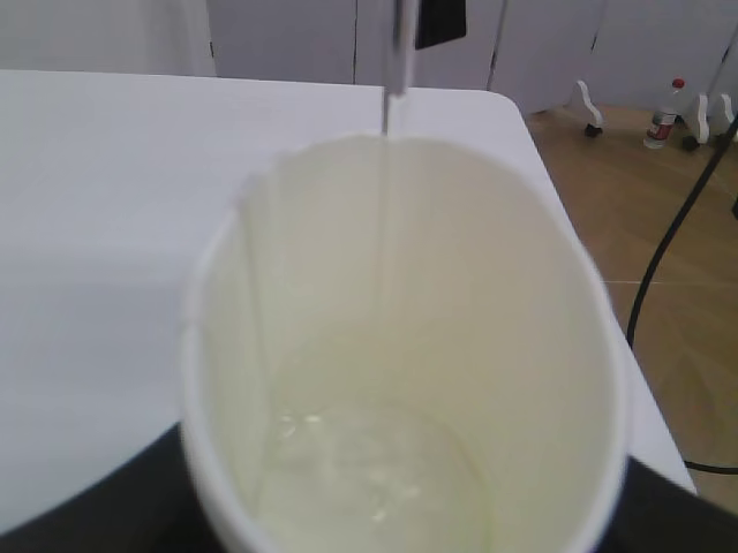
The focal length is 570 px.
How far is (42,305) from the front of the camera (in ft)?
0.92

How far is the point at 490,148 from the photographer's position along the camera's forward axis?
422 millimetres

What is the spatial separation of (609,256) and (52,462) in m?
1.36

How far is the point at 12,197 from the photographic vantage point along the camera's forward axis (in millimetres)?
344

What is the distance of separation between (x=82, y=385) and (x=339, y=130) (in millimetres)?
262

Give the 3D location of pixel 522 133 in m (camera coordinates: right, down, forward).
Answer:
(0.119, -0.097, 0.440)

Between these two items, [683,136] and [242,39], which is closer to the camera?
[242,39]

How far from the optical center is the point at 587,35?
1.66 meters

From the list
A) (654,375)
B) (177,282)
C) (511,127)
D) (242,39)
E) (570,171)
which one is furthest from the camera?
(570,171)

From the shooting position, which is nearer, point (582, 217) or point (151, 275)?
point (151, 275)

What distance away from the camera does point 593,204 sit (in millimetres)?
1538

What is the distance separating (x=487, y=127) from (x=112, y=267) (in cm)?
29.1

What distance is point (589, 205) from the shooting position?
1.53 metres

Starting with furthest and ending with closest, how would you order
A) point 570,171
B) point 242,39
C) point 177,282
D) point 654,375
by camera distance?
point 570,171 > point 242,39 > point 654,375 > point 177,282

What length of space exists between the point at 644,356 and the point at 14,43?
1183 mm

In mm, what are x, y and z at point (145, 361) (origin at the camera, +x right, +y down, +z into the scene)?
(-101, 47, 258)

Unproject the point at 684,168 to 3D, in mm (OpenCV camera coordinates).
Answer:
(937, -265, 1701)

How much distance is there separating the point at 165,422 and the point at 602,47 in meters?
1.80

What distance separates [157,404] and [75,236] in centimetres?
13.3

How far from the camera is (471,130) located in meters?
0.44

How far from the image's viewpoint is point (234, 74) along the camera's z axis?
142.6 centimetres

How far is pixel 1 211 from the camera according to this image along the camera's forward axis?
0.33 metres

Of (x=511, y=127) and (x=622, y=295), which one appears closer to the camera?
(x=511, y=127)
